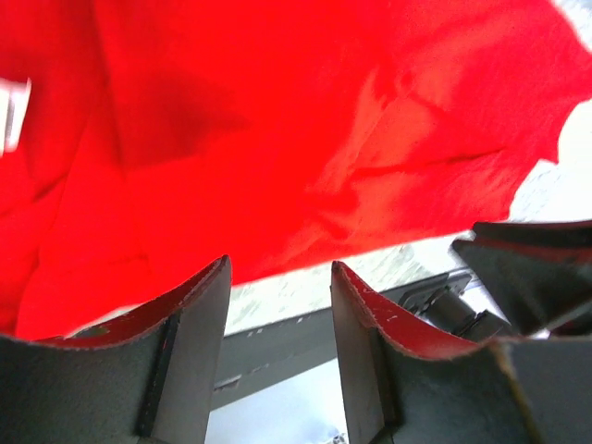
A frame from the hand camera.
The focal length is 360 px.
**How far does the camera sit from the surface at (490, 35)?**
I'd say 282 mm.

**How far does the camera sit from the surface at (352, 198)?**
I'd say 307 mm.

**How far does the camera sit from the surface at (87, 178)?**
I'd say 176 mm.

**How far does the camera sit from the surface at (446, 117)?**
I'd say 317 mm.

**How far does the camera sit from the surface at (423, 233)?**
I'd say 426 mm.

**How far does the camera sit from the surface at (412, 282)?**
I'd say 521 mm.

